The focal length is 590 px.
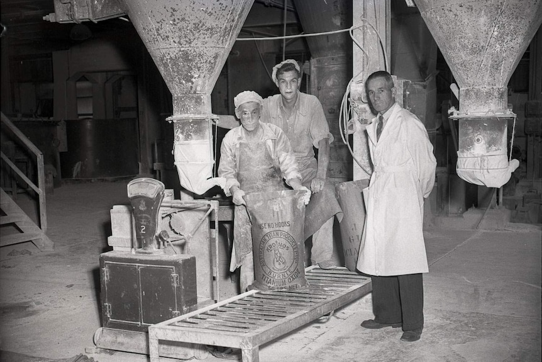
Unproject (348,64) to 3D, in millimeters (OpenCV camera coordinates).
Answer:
(1086, -1626, 8250)

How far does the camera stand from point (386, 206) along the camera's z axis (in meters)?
4.14

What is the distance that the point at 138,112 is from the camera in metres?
15.8

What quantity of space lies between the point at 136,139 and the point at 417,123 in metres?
13.1

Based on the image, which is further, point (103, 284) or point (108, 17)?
point (108, 17)

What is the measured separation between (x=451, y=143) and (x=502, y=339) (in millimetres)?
6258

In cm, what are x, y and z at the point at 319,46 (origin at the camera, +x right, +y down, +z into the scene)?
(70, -191, 842)

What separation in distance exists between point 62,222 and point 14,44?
900 centimetres

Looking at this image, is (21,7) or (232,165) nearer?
(232,165)

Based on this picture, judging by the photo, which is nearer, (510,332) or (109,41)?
(510,332)

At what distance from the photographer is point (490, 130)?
4363 mm

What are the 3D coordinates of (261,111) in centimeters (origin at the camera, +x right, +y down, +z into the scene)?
(-8, -59, 500)

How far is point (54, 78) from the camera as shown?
15758 millimetres

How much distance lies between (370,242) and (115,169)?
40.8 feet

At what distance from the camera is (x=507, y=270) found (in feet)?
20.6

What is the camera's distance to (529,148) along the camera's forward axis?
38.2ft

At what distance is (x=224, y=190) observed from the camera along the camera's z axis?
4633 mm

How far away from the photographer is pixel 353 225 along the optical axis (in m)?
4.76

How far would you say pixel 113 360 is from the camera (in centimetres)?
419

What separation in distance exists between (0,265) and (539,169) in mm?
9762

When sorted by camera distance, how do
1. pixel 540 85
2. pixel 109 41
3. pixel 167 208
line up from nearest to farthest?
pixel 167 208, pixel 540 85, pixel 109 41

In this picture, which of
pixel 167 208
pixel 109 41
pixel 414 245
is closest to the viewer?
pixel 414 245

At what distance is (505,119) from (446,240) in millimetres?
3877
